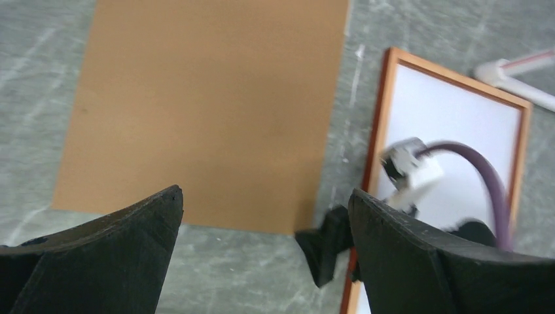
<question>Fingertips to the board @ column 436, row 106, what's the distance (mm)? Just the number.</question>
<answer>432</answer>
